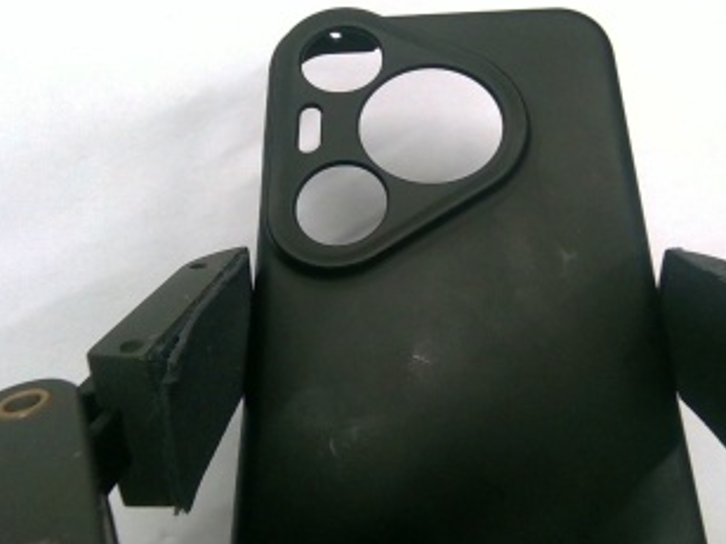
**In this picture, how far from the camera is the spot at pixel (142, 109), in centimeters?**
About 15.6 centimetres.

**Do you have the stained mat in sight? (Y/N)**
N.

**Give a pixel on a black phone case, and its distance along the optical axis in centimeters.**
(456, 307), 8.8 centimetres

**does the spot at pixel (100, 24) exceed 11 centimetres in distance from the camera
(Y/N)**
Y.

